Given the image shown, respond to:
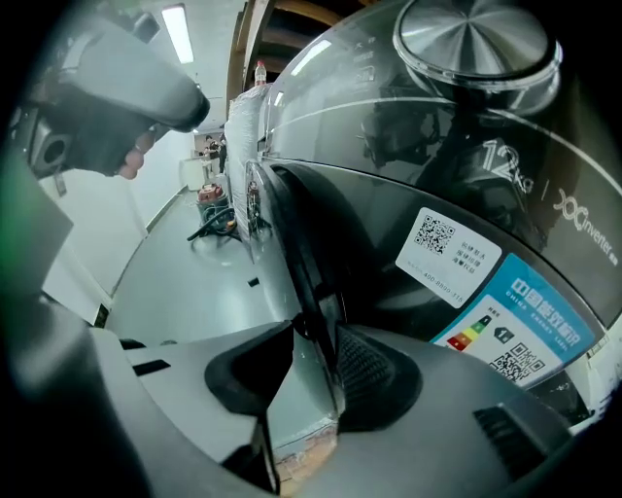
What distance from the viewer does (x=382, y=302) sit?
0.09 m

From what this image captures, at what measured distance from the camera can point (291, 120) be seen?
13.4 cm

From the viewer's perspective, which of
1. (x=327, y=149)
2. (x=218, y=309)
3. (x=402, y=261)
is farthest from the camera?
(x=218, y=309)

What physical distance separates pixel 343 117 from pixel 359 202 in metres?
0.06

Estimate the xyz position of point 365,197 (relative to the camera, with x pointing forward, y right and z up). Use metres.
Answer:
(0.083, 0.032, 0.032)

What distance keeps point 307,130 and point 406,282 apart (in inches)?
5.83

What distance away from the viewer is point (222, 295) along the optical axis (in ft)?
2.68

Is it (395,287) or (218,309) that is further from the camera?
(218,309)

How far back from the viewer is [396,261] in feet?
0.25

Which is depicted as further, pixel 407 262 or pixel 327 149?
pixel 327 149

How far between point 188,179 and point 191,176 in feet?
0.36

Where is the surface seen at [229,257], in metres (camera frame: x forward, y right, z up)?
(1.094, -0.675, -0.050)

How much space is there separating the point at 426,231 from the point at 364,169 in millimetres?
50

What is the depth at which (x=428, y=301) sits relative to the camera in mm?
62

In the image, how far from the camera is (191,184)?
2.23 metres

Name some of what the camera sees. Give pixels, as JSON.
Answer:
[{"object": "door", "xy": [302, 254]}]

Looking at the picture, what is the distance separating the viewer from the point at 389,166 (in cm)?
6.5

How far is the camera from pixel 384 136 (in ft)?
0.20
